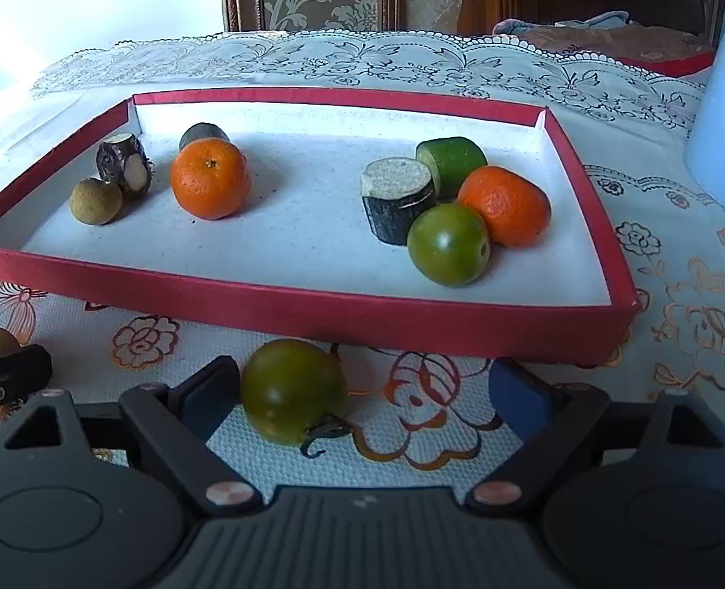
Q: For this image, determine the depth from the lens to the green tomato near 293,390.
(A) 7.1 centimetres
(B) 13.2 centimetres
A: B
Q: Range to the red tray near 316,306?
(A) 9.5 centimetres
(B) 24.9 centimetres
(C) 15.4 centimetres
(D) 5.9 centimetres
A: C
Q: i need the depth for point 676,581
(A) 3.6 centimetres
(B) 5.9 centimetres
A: A
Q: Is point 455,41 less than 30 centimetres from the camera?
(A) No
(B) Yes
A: A
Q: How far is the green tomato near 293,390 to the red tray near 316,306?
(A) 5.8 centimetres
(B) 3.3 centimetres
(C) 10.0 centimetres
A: B
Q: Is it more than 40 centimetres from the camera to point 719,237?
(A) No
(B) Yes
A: A
